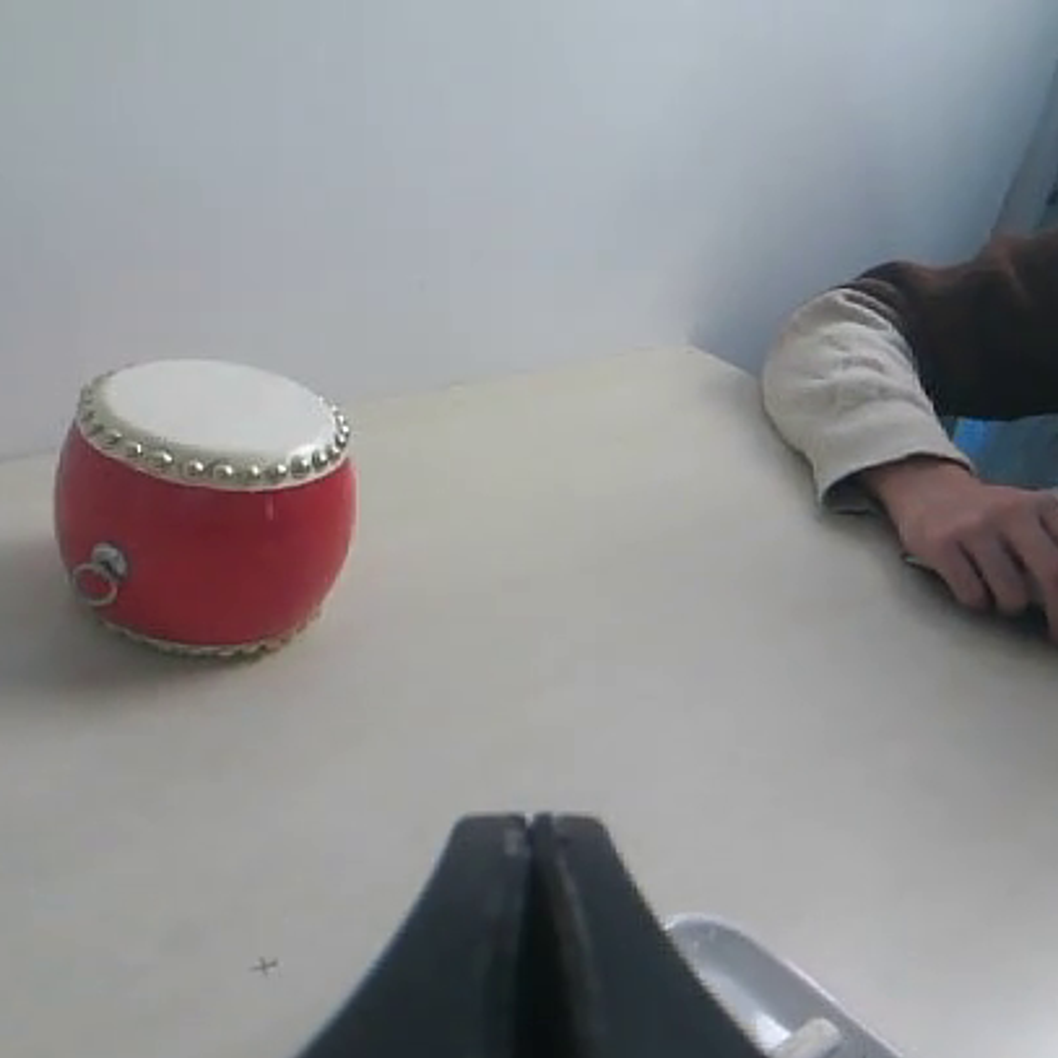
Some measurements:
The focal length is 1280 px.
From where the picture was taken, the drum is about 53.3 centimeters away.
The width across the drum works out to 13.0 centimeters.
